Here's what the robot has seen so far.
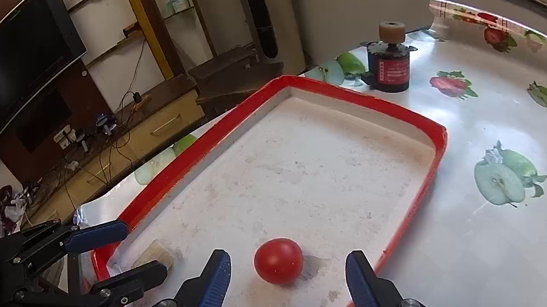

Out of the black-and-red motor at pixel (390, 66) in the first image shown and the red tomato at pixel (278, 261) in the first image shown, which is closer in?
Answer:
The red tomato
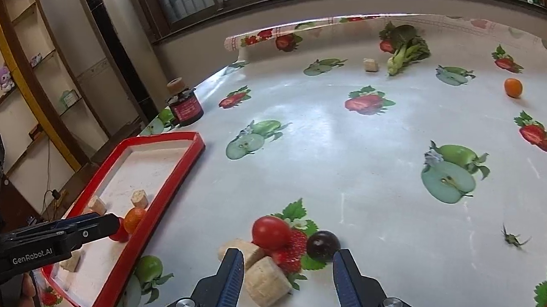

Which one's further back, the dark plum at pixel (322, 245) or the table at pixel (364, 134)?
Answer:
The table
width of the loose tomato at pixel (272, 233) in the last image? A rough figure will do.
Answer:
4 centimetres
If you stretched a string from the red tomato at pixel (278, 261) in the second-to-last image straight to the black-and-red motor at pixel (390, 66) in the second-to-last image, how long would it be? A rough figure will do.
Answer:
27 centimetres
